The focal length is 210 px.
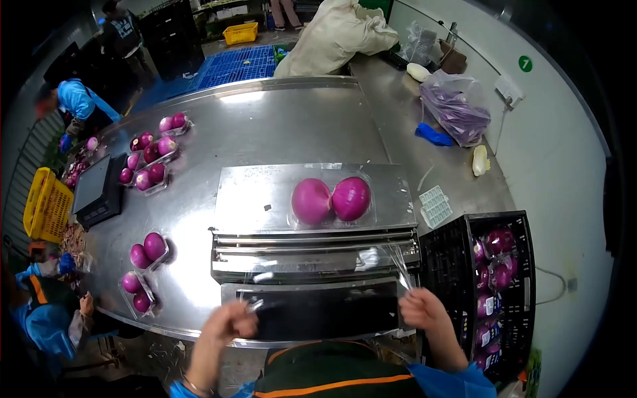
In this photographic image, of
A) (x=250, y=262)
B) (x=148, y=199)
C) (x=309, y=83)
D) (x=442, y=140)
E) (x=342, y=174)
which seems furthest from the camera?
(x=309, y=83)

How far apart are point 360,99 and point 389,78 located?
95.6cm

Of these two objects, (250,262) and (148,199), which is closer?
(250,262)

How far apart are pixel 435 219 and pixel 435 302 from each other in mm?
390

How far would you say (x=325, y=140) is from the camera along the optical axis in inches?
29.67

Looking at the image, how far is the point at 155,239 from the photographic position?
0.535 meters

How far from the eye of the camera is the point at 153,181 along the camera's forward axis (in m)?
0.658

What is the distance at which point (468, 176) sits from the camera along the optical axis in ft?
2.541

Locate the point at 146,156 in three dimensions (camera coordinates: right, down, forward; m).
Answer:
(-0.712, -0.214, 0.680)

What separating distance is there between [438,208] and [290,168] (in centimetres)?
51.9

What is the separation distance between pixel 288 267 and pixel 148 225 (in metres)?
0.631

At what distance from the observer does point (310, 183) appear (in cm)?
41.2

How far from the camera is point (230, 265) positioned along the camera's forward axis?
1.388ft

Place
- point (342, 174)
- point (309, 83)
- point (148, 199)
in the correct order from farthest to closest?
point (309, 83)
point (148, 199)
point (342, 174)

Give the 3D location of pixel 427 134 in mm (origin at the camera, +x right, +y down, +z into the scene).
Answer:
(567, -332, 794)

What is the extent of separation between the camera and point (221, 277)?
1.386 feet

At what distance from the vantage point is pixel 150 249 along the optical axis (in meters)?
0.516

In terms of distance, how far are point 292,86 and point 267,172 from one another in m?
0.674

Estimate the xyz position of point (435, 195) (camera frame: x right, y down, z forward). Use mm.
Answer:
(452, -35, 618)

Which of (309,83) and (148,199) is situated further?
(309,83)

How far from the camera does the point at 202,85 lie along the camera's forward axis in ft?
6.895

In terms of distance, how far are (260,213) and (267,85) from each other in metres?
0.790
